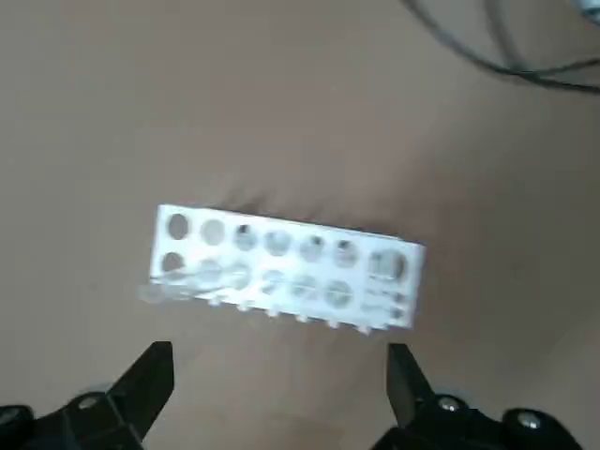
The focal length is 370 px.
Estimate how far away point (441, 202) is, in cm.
39.2
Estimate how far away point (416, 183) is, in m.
0.394
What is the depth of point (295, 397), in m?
0.410
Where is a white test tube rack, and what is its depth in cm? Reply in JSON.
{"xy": [286, 267], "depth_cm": 30.8}
